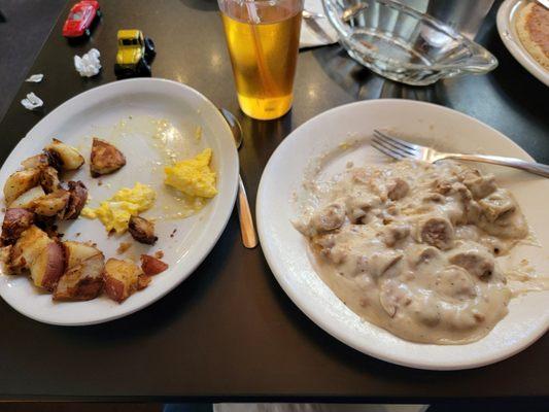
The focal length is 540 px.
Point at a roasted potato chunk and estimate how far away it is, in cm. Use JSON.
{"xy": [37, 258], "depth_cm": 42.8}
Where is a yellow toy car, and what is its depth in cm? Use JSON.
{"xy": [134, 54], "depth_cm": 60.8}
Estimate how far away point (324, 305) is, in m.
0.40
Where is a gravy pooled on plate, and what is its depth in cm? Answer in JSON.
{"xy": [417, 247], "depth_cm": 42.0}
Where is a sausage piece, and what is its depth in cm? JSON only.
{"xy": [474, 262], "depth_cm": 41.0}
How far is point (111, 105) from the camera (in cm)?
56.3
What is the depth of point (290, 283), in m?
0.40
